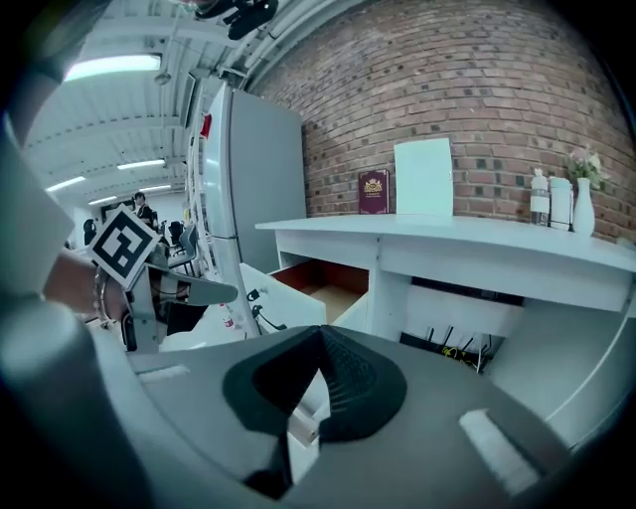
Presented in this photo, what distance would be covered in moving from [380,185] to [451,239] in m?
0.573

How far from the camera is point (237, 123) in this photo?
0.550 metres

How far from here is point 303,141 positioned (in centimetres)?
93.9

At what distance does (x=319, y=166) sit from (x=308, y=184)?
149 mm

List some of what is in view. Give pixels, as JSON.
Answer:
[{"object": "drawer", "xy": [321, 280]}]

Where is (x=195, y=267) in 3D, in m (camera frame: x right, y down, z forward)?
(-1.879, 0.248, 1.878)

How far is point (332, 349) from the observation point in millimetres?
87

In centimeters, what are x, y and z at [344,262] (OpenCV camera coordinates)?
(4.8, 2.3, 29.7)

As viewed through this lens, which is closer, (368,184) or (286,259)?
(286,259)

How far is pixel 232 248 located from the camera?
662 mm

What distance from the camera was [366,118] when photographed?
2.056ft

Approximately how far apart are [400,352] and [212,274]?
4.359ft

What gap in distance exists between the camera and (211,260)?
101.7cm

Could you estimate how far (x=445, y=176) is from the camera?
442 millimetres

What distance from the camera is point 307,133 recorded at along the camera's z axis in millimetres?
900

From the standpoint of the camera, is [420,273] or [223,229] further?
[223,229]

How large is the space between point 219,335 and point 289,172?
1198 mm

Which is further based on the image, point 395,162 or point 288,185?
point 288,185
